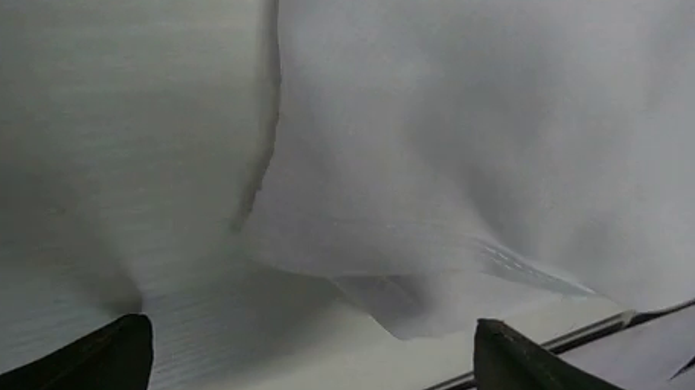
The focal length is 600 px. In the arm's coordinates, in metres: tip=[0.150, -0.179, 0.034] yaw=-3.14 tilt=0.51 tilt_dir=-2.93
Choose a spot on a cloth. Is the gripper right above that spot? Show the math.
Cloth: at (473, 83)
Where the gripper would land: (276, 279)
Error right in the picture: about 0.048 m
Error up in the picture: about 0.050 m
Picture right, in the arm's axes = (cos(yaw), sin(yaw)) = (cos(-3.14), sin(-3.14)) = (-1.000, -0.002)
Picture up, in the arm's axes = (-sin(yaw), cos(yaw)) = (0.002, -1.000)
Move = error right * picture right + error up * picture up = 0.048 * (-1.000, -0.002) + 0.050 * (0.002, -1.000) = (-0.048, -0.050) m
Goal = tip + move = (0.150, -0.179) + (-0.048, -0.050) = (0.102, -0.229) m
Length of the move = sqrt((-0.048)^2 + (-0.050)^2) = 0.069 m
Lined up (within 0.02 m)? 0.069 >= 0.02, so no
